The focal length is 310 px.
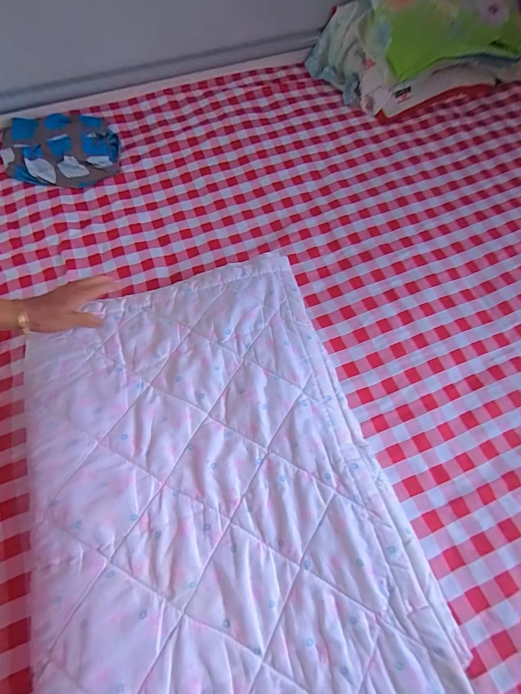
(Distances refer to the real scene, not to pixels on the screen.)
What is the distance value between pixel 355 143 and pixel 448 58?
12.00 inches

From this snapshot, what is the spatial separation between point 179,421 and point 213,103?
82.8 cm

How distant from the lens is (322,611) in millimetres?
365

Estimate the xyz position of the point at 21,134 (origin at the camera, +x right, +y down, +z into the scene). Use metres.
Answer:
(-0.575, -0.515, 0.765)

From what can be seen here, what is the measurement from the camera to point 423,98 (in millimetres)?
787

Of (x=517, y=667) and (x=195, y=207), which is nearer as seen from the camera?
(x=517, y=667)

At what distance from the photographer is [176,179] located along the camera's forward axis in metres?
0.737

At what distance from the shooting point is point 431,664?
343 mm

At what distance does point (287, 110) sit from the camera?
0.788 m

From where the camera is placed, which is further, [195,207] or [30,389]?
[195,207]

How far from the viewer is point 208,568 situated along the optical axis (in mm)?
384

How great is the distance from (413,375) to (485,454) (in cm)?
16.4

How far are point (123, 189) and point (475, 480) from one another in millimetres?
902

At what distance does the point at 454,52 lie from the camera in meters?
0.728

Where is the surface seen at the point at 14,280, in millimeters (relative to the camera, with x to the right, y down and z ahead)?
(-498, -136, 652)

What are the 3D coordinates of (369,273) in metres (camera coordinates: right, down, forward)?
(0.224, -0.151, 0.627)

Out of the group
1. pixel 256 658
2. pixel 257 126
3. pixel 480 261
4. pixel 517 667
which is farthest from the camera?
pixel 257 126

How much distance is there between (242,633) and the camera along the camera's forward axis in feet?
1.176

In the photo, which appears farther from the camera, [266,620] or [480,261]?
[480,261]

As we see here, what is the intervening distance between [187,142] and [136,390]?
25.23 inches

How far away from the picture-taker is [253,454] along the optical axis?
43.9cm

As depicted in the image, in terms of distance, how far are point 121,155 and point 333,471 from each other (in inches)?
32.57

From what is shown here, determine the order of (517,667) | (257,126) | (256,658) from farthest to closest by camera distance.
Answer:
(257,126) > (517,667) > (256,658)
